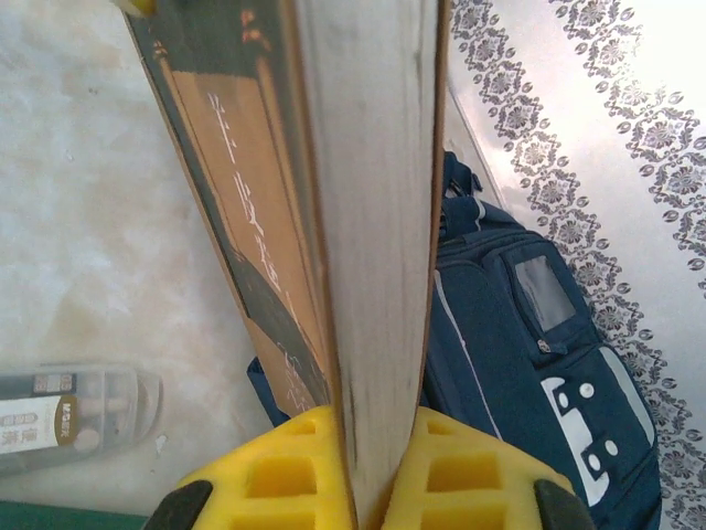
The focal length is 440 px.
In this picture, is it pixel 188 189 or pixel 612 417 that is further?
pixel 612 417

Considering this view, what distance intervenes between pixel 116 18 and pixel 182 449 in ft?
1.028

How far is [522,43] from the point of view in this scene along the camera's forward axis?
0.601m

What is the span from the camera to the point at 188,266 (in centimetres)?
28.5

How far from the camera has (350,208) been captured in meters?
0.046

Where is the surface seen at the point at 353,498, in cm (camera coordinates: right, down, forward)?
(0.0, 3.2, 6.1)

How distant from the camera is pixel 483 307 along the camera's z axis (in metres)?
0.371

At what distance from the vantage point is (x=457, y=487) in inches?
2.70

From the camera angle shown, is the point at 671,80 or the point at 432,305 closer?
the point at 432,305

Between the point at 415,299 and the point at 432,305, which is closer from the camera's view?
the point at 415,299

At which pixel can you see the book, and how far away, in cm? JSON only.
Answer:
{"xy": [364, 221], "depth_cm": 4.8}

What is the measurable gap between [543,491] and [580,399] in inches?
16.77

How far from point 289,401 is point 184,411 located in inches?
2.70

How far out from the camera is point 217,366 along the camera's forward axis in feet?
0.891

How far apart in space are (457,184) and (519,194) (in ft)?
0.506

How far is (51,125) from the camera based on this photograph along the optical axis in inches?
10.33

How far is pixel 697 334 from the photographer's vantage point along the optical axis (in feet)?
1.577

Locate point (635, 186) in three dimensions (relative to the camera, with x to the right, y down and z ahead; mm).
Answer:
(339, -100, 515)
